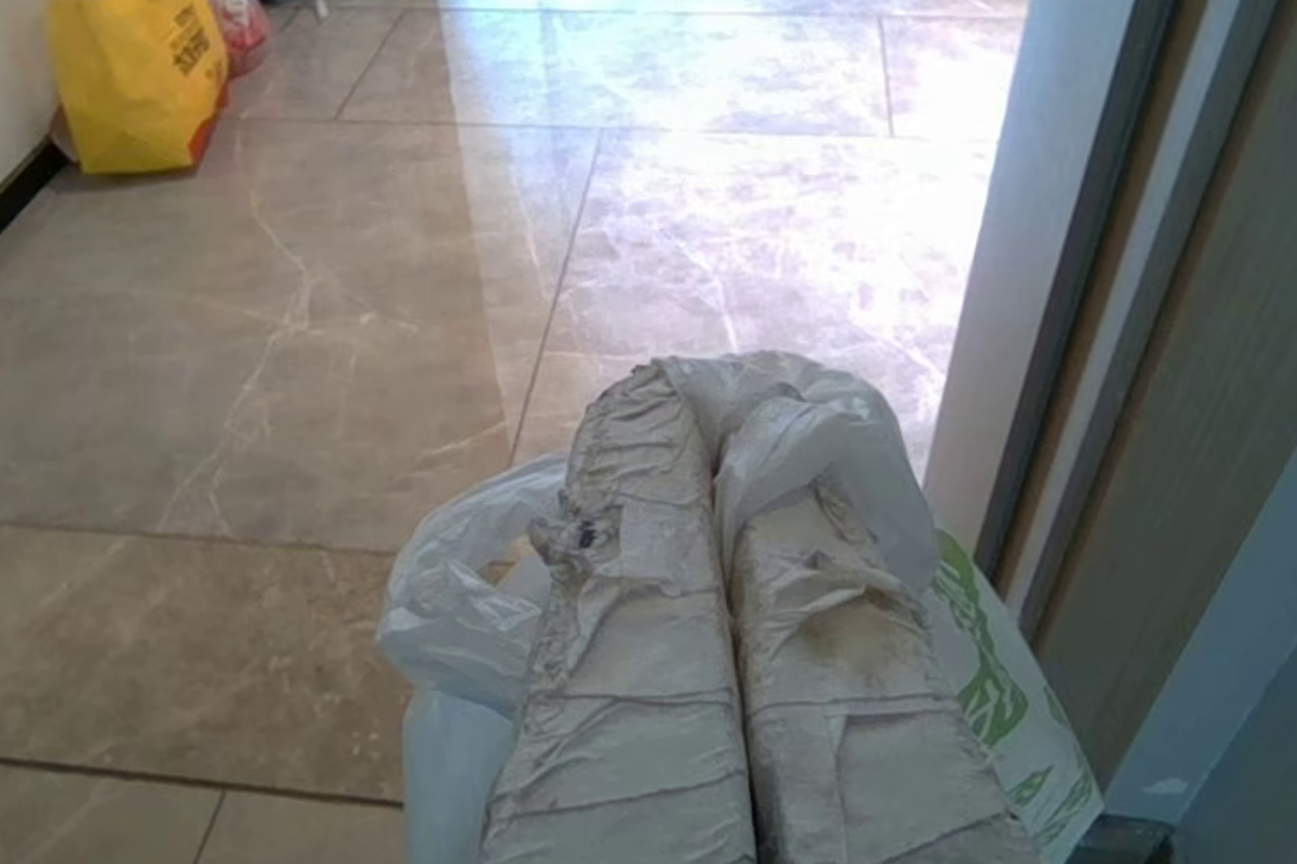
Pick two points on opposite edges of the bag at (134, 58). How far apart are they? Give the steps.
True span ≈ 24.0 cm
Opposite edges: (57, 84), (216, 31)
Apparent span = sqrt((216 - 57)^2 + (84 - 31)^2) = 168 px
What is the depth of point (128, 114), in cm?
147.0
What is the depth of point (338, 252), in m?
1.409
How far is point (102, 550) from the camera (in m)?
1.059
